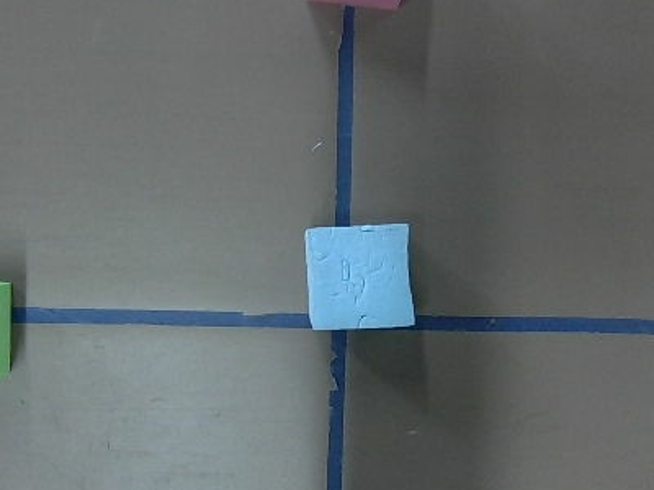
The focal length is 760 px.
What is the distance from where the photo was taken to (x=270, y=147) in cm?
49.6

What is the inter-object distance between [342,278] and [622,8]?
255mm

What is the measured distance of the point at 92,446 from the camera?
49.4cm

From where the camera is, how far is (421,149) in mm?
500

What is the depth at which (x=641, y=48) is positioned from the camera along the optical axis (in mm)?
504

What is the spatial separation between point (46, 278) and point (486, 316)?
0.290 metres

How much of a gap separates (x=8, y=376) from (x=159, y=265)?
124 millimetres

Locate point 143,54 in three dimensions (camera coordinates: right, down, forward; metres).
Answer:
(-0.118, -0.122, 0.492)

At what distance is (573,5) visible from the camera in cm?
50.2

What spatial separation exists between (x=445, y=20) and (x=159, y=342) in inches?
10.99

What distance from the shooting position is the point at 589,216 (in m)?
0.504

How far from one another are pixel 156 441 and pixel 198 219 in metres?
0.151

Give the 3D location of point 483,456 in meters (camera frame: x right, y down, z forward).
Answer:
(0.105, 0.142, 0.504)

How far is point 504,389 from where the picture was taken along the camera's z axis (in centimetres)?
50.4

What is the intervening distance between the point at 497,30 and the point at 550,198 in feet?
0.372

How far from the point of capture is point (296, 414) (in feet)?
1.637

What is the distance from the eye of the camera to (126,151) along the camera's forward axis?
1.616 ft

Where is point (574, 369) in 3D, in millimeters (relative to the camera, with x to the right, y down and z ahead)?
(165, 83, 505)
